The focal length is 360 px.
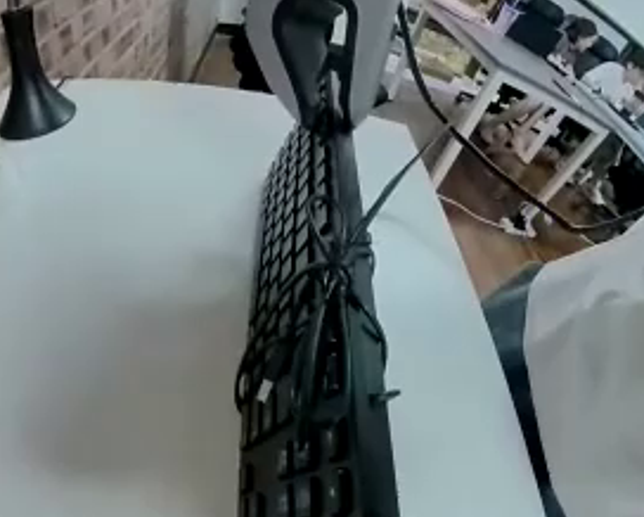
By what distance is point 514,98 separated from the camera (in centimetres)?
287.4

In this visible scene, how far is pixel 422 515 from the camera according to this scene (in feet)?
0.643

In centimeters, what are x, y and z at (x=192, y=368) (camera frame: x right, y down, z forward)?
(-9.2, 7.4, 23.7)

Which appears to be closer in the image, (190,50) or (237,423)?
(237,423)

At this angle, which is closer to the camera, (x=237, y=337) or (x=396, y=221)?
(x=237, y=337)

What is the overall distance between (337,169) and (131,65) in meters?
1.110

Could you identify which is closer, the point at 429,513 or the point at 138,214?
the point at 429,513

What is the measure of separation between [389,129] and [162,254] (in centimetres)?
40.7

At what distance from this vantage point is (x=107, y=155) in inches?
14.50

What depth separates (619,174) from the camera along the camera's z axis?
2714mm

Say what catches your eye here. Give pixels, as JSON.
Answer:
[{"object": "keyboard", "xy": [299, 314]}]

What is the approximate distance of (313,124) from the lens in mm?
261

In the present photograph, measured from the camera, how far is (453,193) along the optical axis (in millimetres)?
2284

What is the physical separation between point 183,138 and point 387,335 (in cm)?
32.0

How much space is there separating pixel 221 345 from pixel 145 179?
204 mm

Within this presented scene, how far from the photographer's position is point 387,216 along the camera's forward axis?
404mm

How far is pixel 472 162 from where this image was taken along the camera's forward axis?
2.673 m

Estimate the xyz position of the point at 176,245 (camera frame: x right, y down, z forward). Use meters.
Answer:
(-0.125, -0.014, 0.307)
